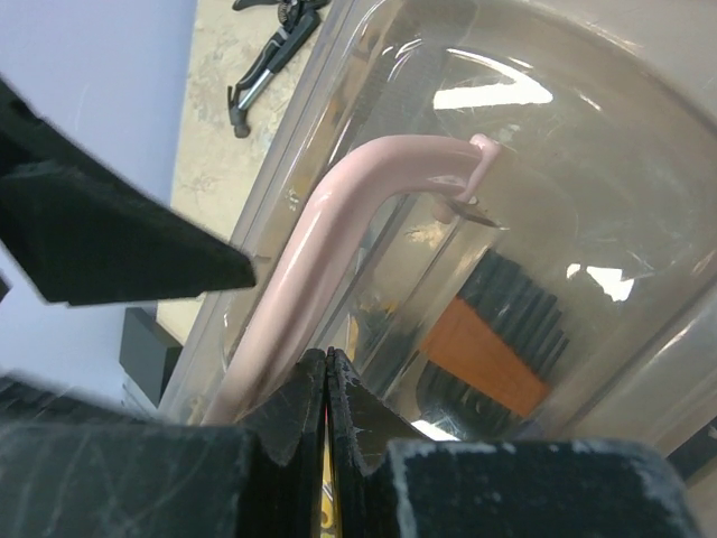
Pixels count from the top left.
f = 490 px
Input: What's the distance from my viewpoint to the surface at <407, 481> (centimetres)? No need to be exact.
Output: I'd say 3cm.
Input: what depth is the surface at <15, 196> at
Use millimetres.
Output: About 132mm from the camera.
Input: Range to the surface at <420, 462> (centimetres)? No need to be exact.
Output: Maybe 3cm.
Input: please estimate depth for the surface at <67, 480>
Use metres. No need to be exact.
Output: Depth: 0.03m.
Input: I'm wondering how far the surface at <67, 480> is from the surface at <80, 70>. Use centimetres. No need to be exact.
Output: 77cm
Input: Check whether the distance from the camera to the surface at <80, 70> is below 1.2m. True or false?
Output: true
